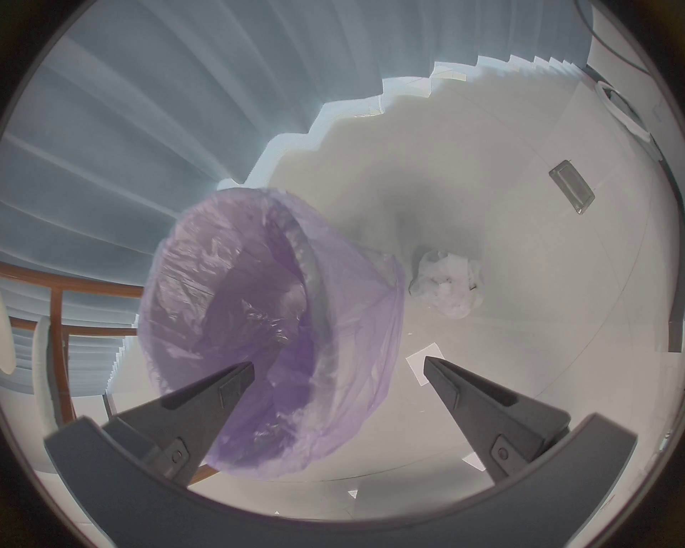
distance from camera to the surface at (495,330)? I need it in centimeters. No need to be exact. 23 cm
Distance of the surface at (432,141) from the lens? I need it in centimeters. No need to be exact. 32 cm
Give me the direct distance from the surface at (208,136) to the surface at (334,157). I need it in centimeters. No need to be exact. 28 cm
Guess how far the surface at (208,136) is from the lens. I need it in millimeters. 281 mm
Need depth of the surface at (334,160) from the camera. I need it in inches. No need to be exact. 15 in
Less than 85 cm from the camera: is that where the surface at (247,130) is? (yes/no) yes
